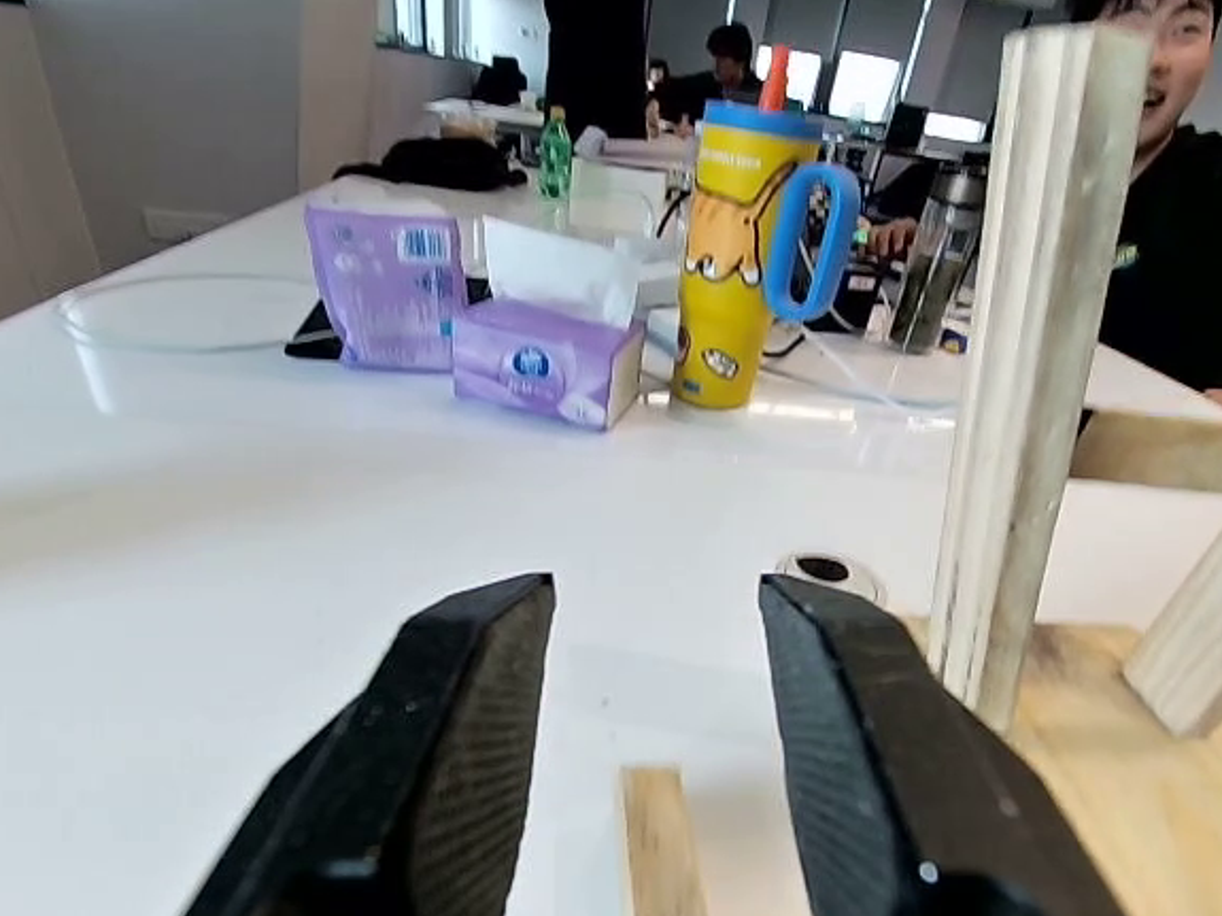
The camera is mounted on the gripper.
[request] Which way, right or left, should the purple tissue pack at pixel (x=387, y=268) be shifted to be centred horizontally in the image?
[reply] Right
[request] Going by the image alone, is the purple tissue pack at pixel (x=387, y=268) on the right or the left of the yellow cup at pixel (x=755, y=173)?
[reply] Left
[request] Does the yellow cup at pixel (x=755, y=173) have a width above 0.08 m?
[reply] Yes
